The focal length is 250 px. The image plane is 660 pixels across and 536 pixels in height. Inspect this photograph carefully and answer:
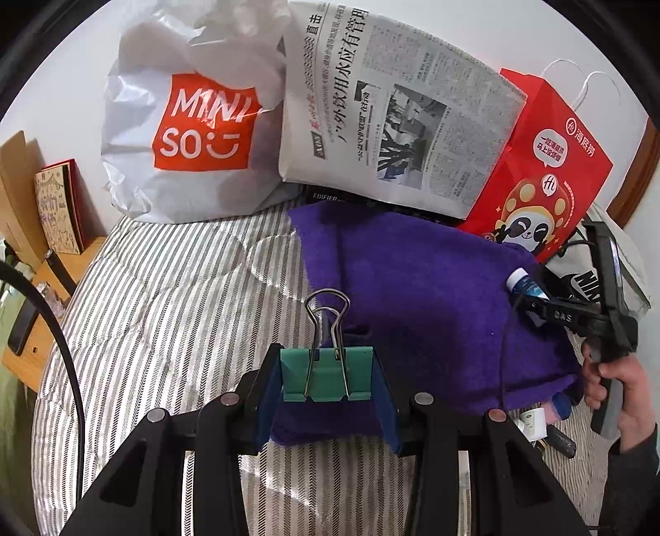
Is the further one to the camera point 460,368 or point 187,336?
point 460,368

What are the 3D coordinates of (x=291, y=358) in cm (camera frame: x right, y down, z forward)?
(-1.5, 3.2, 10.9)

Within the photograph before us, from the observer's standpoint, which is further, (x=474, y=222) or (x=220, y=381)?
(x=474, y=222)

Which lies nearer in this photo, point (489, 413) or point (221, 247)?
point (489, 413)

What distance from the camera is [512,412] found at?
178mm

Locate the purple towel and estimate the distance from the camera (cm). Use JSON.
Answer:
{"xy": [413, 289], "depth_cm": 24.4}

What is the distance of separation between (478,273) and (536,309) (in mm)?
95

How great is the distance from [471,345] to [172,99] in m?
0.348

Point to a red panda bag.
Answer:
(545, 173)

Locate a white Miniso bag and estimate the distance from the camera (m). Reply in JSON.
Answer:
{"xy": [186, 124], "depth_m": 0.143}

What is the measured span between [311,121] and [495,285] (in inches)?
11.70

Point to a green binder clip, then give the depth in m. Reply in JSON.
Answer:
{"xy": [326, 377], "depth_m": 0.110}

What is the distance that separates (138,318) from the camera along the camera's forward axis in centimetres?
16.8

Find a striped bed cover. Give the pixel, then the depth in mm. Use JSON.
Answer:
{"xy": [165, 309], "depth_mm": 178}

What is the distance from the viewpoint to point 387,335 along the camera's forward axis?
20.4 cm

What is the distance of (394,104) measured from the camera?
19.1cm

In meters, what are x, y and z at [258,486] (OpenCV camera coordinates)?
(-0.043, 0.126, 0.119)

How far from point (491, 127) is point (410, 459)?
0.333 meters

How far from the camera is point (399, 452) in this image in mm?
65

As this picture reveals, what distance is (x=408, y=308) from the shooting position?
0.227 metres

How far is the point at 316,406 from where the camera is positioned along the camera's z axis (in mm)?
134

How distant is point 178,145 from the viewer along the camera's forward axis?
0.501ft

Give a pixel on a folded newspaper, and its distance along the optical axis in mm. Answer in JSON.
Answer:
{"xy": [392, 124], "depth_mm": 203}
